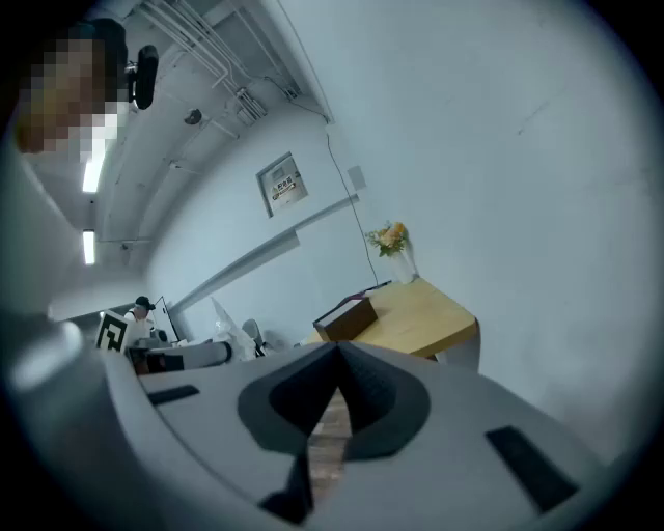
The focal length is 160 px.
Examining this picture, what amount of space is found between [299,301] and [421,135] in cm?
161.1

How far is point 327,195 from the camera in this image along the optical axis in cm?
131.0

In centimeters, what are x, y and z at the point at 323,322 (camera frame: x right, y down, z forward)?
(-4.6, 22.2, 58.2)

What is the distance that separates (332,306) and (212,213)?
1923 mm

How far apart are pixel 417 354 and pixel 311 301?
1.341 m

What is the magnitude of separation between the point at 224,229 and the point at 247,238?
0.415 metres

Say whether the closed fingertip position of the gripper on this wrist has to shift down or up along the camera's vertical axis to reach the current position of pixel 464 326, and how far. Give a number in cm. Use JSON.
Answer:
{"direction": "down", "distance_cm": 9.0}

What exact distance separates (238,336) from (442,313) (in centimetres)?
47.8

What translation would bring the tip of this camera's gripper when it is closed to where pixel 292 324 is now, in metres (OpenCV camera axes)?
(-0.473, 0.611, 1.545)

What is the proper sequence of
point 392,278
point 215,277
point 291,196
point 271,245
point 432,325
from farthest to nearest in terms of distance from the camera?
1. point 215,277
2. point 271,245
3. point 291,196
4. point 392,278
5. point 432,325

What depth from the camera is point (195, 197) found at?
1.769 metres

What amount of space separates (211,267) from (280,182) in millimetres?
1393

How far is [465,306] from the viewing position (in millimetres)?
338

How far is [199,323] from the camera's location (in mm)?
2083

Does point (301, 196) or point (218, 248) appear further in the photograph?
point (218, 248)

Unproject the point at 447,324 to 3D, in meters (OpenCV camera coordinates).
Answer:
(0.283, 0.150, 0.332)

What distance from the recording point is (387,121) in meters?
0.312

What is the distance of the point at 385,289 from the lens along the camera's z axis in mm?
832

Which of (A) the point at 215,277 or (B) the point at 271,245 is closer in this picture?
(B) the point at 271,245

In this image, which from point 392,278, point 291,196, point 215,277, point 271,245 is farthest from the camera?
point 215,277

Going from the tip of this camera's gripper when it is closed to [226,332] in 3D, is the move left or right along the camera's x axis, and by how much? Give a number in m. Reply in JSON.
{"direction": "left", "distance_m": 0.125}

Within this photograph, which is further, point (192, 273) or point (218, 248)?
point (192, 273)

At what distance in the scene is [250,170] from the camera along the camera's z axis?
1.511m

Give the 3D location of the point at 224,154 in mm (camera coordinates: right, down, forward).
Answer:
(-1510, -1513, 1616)

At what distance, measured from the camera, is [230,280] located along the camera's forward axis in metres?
1.799

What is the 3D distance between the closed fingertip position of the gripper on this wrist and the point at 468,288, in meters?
0.374

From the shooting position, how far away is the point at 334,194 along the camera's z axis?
4.246 feet
